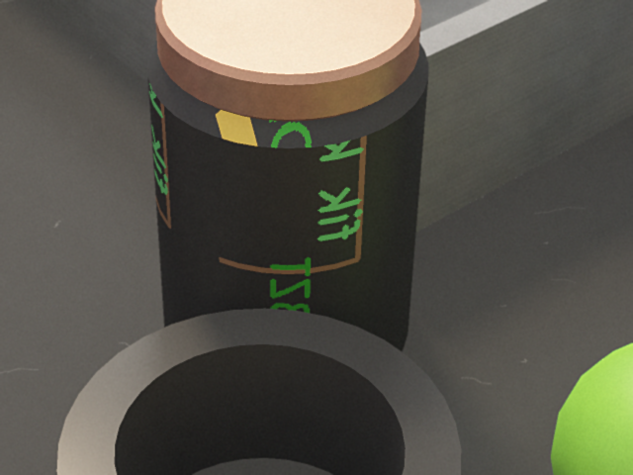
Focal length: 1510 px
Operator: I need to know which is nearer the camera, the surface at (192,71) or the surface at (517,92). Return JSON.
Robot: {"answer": "surface at (192,71)"}
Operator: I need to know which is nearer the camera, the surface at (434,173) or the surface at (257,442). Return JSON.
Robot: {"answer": "surface at (257,442)"}
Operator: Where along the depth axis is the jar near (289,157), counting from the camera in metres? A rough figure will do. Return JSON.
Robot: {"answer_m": 0.40}
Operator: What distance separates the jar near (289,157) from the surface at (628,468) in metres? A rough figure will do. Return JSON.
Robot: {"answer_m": 0.12}
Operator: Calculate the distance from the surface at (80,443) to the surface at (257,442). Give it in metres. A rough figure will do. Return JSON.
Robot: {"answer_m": 0.07}
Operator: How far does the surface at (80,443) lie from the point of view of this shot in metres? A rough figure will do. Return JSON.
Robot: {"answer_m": 0.39}
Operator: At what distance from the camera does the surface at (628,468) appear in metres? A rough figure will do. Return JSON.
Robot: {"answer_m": 0.39}
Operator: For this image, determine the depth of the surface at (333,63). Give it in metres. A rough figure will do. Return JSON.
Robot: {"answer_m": 0.39}
